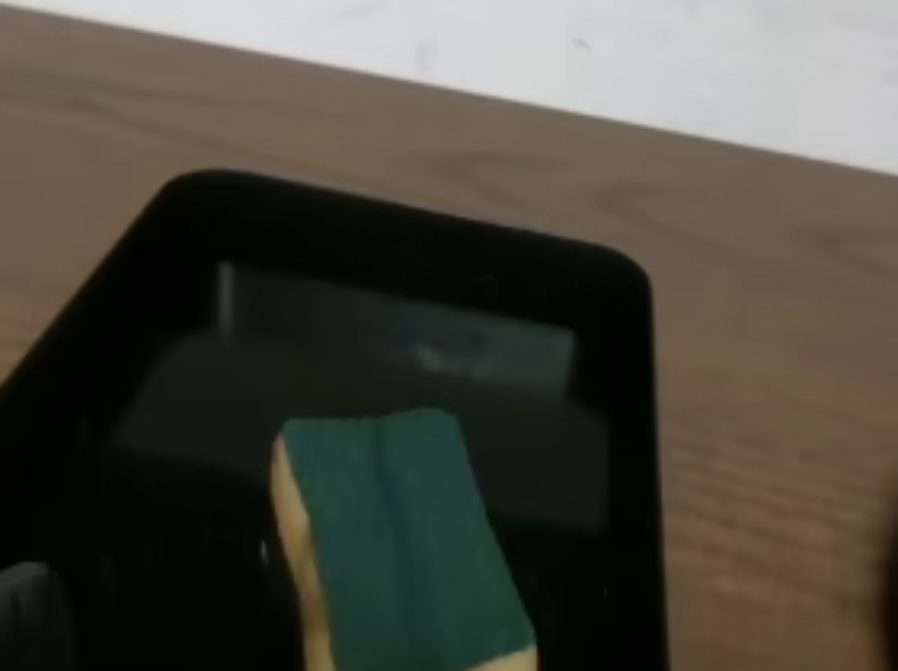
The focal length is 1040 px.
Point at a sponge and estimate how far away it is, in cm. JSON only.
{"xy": [417, 634], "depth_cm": 25.7}
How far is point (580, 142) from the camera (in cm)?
58.9
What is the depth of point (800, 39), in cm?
58.8
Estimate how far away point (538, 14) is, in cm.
59.3
